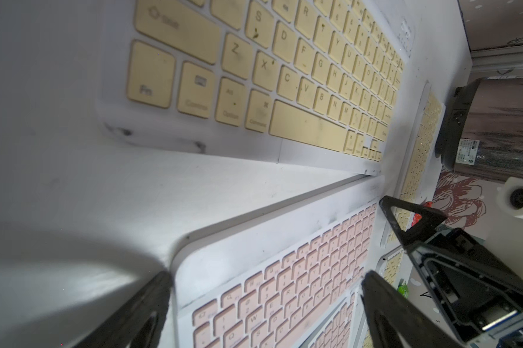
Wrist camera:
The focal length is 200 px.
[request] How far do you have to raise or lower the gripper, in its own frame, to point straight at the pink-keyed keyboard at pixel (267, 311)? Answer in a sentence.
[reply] The TCP, moving up or down in the gripper's own frame to center on the pink-keyed keyboard at pixel (267, 311), needs to go 7 centimeters down.
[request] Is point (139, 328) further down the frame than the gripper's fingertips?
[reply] Yes.
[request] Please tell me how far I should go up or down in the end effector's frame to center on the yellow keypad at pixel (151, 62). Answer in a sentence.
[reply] For the arm to point straight at the yellow keypad at pixel (151, 62), its up/down shift in the gripper frame is 9 centimeters up.
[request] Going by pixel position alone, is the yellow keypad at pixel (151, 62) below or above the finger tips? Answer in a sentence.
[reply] In the frame, the yellow keypad at pixel (151, 62) is above the finger tips.
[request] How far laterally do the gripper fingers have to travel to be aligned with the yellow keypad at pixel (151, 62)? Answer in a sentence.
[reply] To be in line with the yellow keypad at pixel (151, 62), the fingertips should slide 4 centimeters to the left.
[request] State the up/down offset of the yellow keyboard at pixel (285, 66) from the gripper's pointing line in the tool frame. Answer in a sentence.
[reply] According to the wrist camera, the yellow keyboard at pixel (285, 66) sits relative to the claw's center line at 9 centimeters up.
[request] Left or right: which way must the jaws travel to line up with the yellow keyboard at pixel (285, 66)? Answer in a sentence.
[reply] Compared with the jaws, the yellow keyboard at pixel (285, 66) is off to the right.
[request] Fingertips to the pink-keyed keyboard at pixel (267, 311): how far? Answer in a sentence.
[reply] The distance separating the pink-keyed keyboard at pixel (267, 311) from the fingertips is 8 centimeters.
